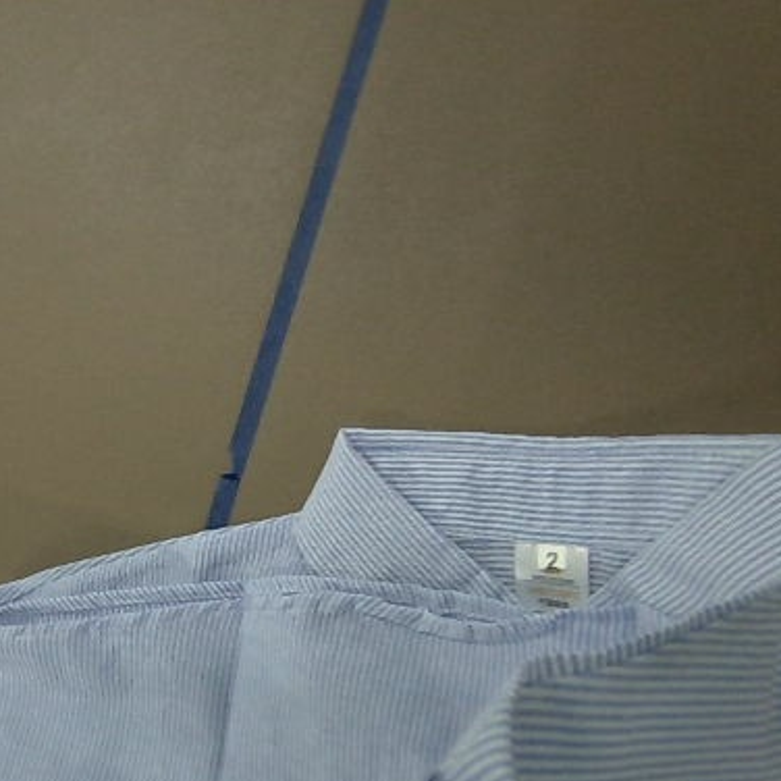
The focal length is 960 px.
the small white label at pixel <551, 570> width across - 0.022 m
